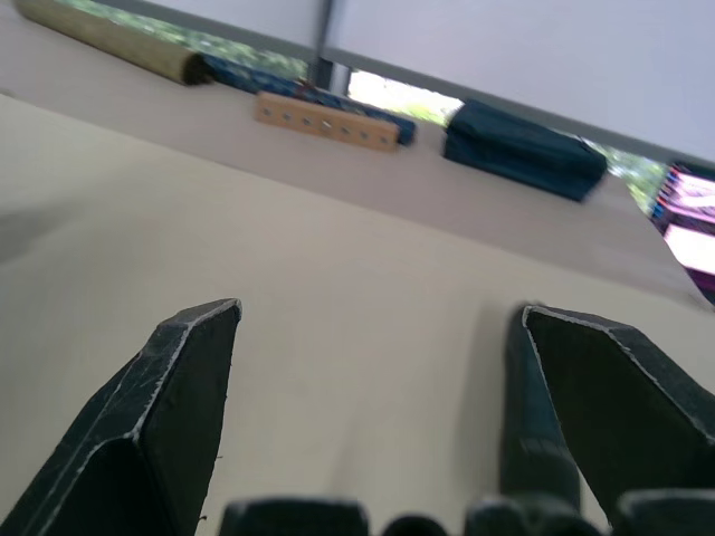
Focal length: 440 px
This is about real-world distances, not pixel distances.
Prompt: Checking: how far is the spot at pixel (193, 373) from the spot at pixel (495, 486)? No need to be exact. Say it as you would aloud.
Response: twenty centimetres

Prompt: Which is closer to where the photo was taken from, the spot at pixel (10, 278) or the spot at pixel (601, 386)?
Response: the spot at pixel (601, 386)

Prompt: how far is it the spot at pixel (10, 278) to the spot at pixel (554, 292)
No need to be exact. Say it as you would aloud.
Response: forty centimetres

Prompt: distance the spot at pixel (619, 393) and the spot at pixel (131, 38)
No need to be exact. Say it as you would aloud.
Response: seventy-two centimetres

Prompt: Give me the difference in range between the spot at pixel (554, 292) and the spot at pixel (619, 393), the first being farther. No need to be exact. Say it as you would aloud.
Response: thirty-one centimetres

